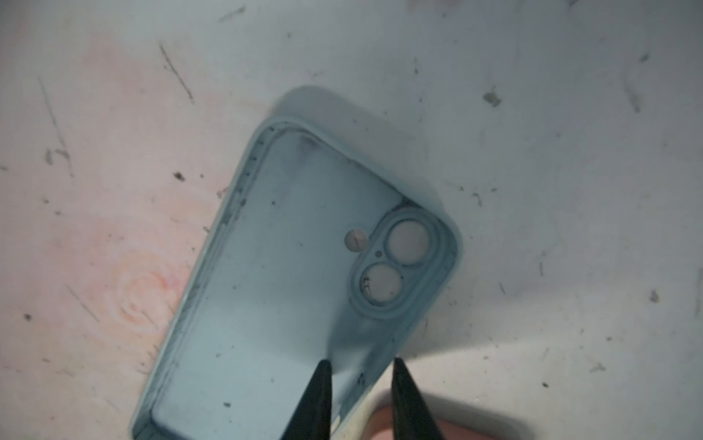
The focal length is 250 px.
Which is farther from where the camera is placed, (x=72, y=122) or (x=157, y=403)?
(x=157, y=403)

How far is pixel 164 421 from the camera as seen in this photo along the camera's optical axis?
0.118m

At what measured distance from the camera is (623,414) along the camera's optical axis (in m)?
0.105

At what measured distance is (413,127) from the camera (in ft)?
0.267

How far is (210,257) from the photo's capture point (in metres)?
0.097

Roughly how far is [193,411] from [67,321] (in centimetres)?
6.5

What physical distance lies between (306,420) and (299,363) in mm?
39

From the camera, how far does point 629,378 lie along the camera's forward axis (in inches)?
3.97

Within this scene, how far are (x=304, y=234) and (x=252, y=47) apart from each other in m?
0.059

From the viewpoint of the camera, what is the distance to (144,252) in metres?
0.098

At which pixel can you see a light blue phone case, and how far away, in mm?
[289,274], 94 mm

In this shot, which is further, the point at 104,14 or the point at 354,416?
the point at 354,416

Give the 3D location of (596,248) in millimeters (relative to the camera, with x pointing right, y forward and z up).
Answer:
(86, 89, -6)

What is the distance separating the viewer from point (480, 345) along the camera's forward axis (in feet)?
0.328

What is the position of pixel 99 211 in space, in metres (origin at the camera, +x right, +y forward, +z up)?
(-0.099, 0.095, 0.007)

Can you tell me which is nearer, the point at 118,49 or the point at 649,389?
the point at 118,49

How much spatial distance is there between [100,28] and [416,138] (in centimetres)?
10.7

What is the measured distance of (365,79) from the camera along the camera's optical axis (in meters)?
0.079
